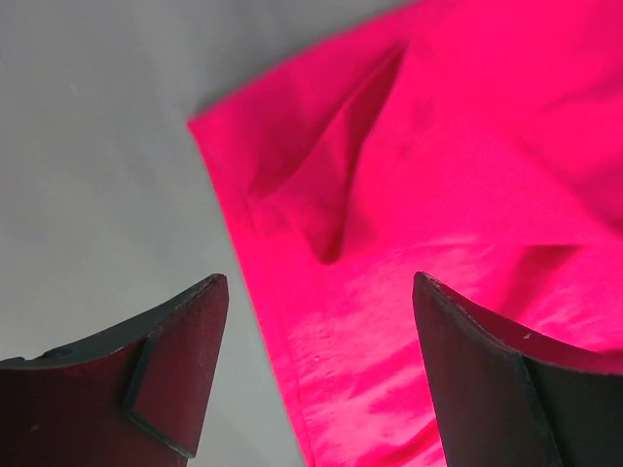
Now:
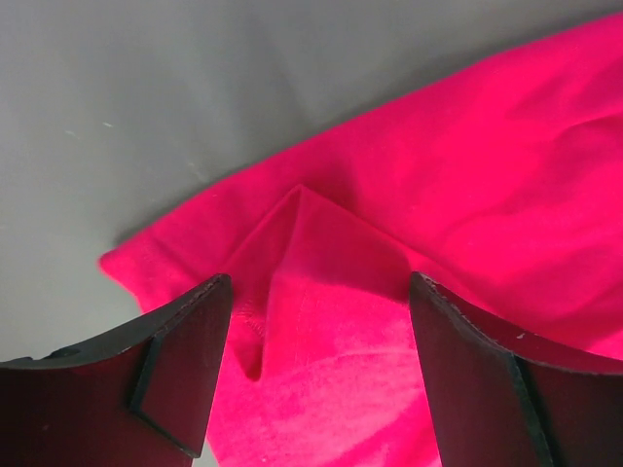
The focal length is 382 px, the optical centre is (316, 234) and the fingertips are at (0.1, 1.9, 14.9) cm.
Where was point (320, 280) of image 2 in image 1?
[407, 159]
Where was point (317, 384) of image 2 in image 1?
[380, 280]
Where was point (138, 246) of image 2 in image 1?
[218, 116]
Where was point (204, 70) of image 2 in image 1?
out of view
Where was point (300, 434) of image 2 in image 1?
[355, 333]
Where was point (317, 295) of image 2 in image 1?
[401, 181]
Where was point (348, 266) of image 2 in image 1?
[435, 146]
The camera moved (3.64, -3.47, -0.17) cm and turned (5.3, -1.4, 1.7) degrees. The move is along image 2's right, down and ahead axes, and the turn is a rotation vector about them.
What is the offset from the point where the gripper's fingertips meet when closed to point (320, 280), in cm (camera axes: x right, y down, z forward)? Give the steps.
Same point in image 1: (407, 159)
Lens distortion: small
Without the rotation = (407, 159) rotated by (-5.3, 1.4, -1.7) degrees = (414, 192)
Shift in x = 414 - 320 = 94 px
Pixels from centre = 414 - 316 = 98 px
Depth = (focal length × move right - pixels from centre × move ahead) / shift = (382 × 3.64 - 98 × (-0.17)) / 94 = (1390.48 - (-16.66)) / 94 = 1407.14 / 94 = 15.0 cm
Right of the camera = (x - centre x) × depth / focal length = (320 - 316) × 15.0 / 382 = 0.2 cm
Down from the camera = (y - centre y) × depth / focal length = (280 - 234) × 15.0 / 382 = 1.8 cm
From the fingertips = (right, down, depth) - fingertips = (0.2, 1.8, 15.0) - (0.1, 1.9, 14.9) = (0.1, -0.1, 0.1) cm
Between the fingers? yes
